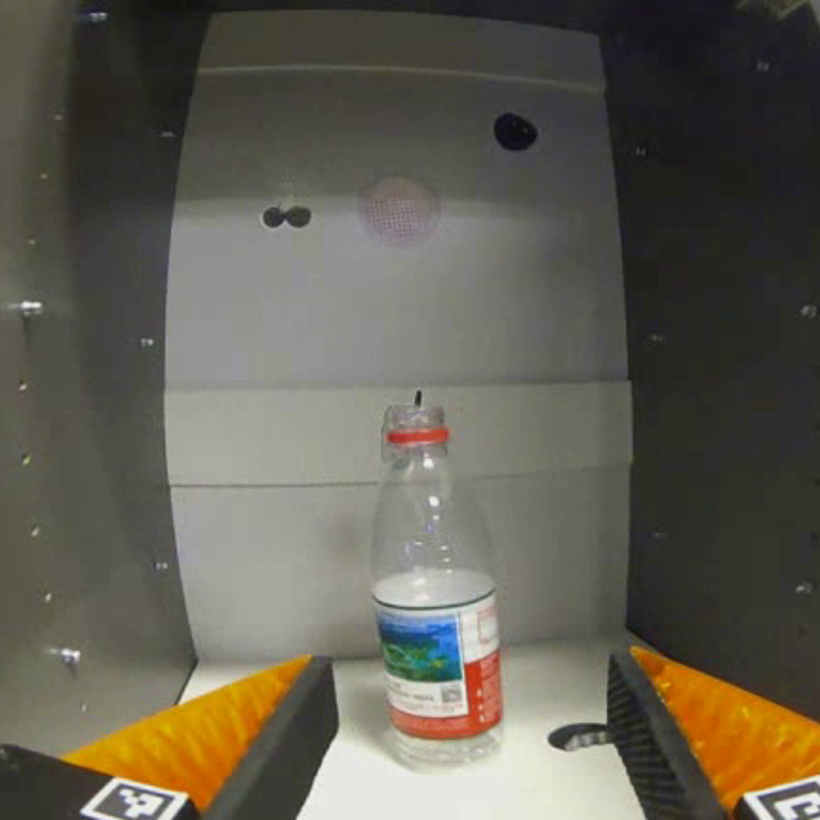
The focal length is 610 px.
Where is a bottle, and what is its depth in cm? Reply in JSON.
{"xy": [438, 619], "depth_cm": 26.6}
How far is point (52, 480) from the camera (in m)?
0.21
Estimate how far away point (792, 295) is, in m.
0.27
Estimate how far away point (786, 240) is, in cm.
27.5
